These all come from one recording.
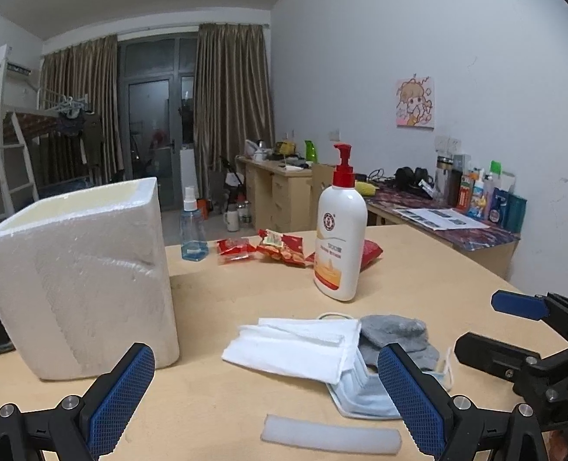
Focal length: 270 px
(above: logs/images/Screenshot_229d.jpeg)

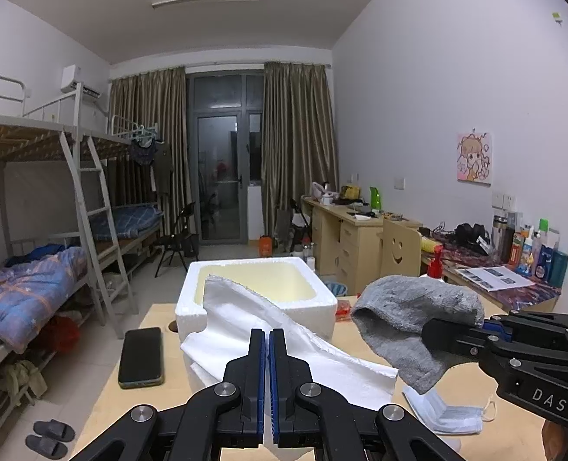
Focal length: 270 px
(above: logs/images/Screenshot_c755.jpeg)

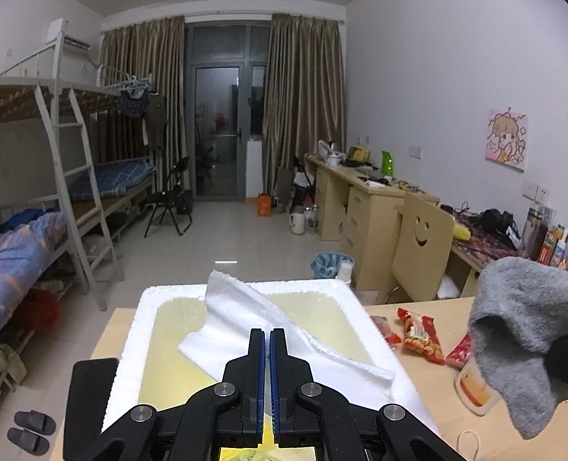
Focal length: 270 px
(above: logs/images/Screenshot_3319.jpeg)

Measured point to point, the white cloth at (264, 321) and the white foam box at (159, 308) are 4.3 inches apart.
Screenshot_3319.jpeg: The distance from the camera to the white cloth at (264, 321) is 4.7 inches.
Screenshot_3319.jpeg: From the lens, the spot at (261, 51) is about 120.2 inches away.
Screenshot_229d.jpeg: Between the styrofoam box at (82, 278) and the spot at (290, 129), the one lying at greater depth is the spot at (290, 129).
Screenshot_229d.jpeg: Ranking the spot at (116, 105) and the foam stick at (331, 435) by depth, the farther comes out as the spot at (116, 105).
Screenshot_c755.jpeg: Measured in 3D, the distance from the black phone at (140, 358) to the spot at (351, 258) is 68.1 inches.
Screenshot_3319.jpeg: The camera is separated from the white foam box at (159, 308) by 7.2 inches.
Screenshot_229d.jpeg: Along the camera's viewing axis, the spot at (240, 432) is 6.2 inches out.
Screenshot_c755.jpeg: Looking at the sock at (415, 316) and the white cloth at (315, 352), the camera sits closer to the white cloth.
